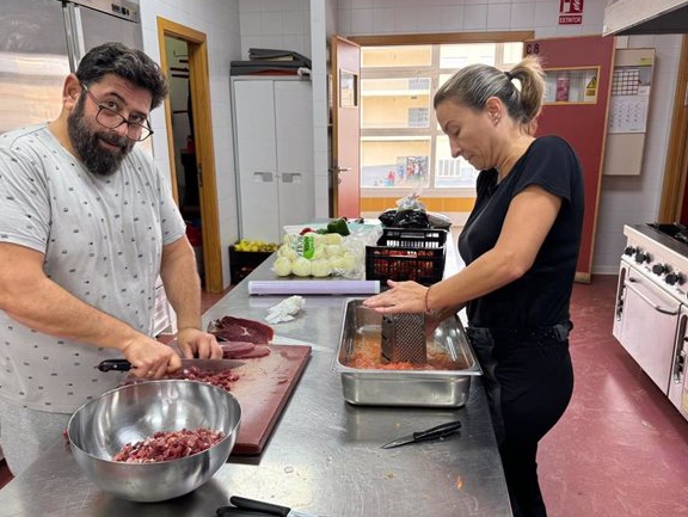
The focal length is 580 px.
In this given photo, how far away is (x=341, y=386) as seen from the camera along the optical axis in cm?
145

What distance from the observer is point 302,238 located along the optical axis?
8.10 ft

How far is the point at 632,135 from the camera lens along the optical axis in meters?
5.16

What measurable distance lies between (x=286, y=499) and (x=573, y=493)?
1.82m

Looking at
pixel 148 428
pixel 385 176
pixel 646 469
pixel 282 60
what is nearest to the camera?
pixel 148 428

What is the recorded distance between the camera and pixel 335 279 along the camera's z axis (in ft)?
7.57

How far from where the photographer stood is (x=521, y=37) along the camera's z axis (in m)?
5.25

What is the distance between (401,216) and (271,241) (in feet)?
8.75

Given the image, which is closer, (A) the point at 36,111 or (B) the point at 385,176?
(A) the point at 36,111

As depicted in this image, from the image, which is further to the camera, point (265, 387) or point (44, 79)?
point (44, 79)

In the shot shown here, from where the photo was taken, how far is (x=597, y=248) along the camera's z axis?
18.2 ft

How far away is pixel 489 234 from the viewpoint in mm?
1490

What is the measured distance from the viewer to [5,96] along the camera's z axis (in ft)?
8.04

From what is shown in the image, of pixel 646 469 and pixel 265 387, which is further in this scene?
pixel 646 469

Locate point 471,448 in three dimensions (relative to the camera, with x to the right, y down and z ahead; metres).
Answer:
(0.26, 0.39, 1.18)

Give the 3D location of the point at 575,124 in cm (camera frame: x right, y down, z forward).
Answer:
(203, -117, 511)

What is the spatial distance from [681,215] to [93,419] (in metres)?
5.41

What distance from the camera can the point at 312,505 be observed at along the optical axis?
101cm

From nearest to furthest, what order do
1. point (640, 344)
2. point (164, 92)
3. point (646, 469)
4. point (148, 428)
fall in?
1. point (148, 428)
2. point (164, 92)
3. point (646, 469)
4. point (640, 344)

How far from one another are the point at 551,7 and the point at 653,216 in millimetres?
2117

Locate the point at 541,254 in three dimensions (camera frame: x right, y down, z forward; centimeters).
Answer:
(49, -1, 143)

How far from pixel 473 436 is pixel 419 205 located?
203 centimetres

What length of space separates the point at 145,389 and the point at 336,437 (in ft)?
1.36
